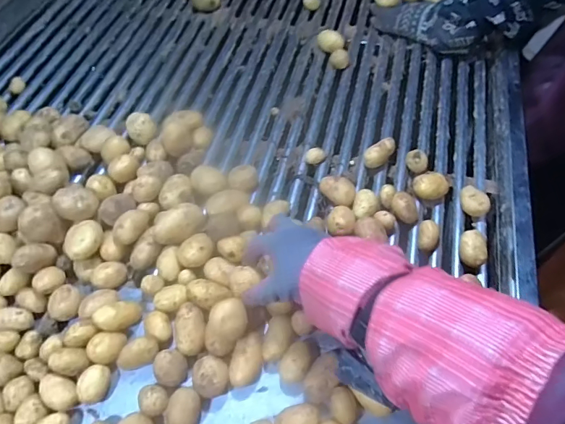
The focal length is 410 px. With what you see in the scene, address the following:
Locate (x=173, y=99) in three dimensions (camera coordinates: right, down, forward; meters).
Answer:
(-0.193, -0.203, 0.767)

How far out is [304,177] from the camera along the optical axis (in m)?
0.65

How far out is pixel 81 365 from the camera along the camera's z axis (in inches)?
19.56

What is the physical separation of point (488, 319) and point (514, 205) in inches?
12.82

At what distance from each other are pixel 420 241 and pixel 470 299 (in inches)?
10.69

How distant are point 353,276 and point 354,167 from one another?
1.053 ft

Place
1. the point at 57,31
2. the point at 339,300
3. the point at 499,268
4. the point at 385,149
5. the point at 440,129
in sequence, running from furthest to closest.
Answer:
the point at 57,31 → the point at 440,129 → the point at 385,149 → the point at 499,268 → the point at 339,300

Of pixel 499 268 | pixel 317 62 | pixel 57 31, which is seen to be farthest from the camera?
pixel 57 31

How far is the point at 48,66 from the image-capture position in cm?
81.9

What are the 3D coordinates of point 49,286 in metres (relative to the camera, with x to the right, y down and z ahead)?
(-0.284, 0.092, 0.538)

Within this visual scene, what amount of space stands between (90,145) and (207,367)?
40.5cm

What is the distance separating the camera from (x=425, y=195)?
1.959ft

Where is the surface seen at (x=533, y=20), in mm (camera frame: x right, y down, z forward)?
(399, -304, 627)

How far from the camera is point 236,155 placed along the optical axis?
682 millimetres

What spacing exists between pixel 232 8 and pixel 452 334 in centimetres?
84.2

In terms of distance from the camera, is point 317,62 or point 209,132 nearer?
point 209,132

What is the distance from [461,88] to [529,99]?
0.14 metres

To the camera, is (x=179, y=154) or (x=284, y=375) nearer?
(x=284, y=375)

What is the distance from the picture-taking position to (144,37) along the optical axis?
861 millimetres

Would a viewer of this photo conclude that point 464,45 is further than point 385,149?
Yes

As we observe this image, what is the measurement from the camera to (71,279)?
0.56 m

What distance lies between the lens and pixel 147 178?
1.920 feet

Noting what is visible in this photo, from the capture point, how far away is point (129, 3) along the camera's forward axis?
0.92 meters
